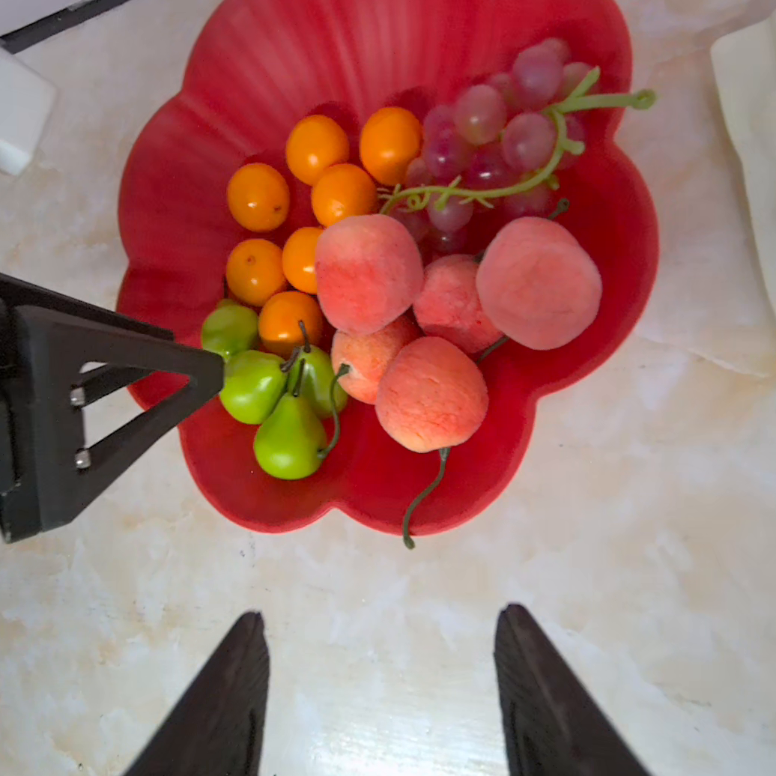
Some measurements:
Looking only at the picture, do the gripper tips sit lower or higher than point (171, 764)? higher
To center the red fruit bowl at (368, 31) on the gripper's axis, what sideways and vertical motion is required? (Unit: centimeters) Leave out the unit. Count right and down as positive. -0.3, -10.6
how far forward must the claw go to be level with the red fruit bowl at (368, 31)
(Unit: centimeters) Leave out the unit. 22.0
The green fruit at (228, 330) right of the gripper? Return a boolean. false
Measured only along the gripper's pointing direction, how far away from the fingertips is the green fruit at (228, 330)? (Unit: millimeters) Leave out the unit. 167
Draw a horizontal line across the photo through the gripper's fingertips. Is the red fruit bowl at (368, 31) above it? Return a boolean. true
